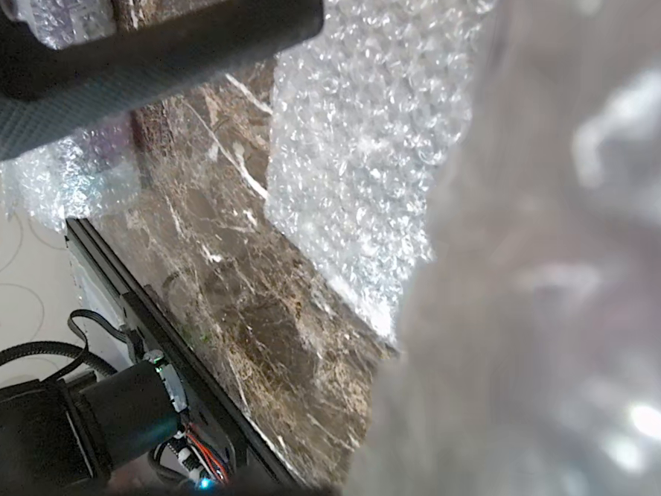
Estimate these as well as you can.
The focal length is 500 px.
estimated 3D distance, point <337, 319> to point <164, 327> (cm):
26.3
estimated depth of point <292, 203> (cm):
23.2
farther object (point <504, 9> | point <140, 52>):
point <504, 9>
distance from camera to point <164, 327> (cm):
45.9
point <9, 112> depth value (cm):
10.8
